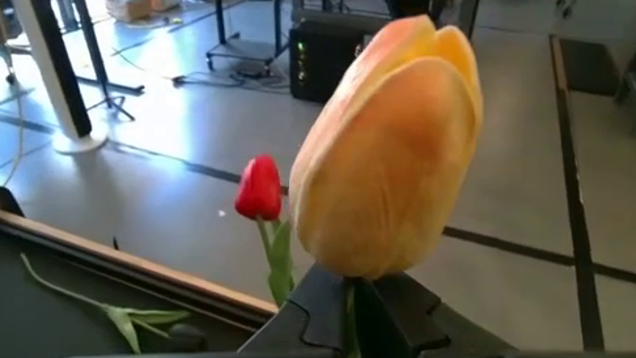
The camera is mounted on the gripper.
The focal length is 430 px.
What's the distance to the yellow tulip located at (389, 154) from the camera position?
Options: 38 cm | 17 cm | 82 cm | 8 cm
8 cm
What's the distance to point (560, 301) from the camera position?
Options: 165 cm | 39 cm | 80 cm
165 cm
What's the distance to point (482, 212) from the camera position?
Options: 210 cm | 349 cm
210 cm
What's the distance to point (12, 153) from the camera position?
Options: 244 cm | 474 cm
244 cm
